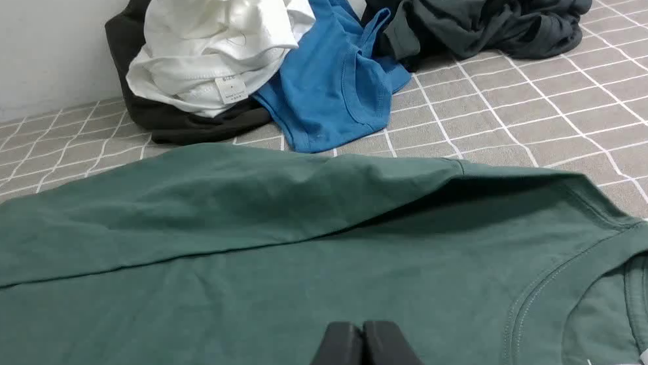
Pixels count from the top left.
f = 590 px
The spot at pixel (347, 195) has a depth from the camera of forty-two centimetres.
The spot at pixel (515, 244) has a depth from the camera of thirty-seven centimetres.
From the lens, the spot at pixel (260, 76) is about fifty-nine centimetres away.
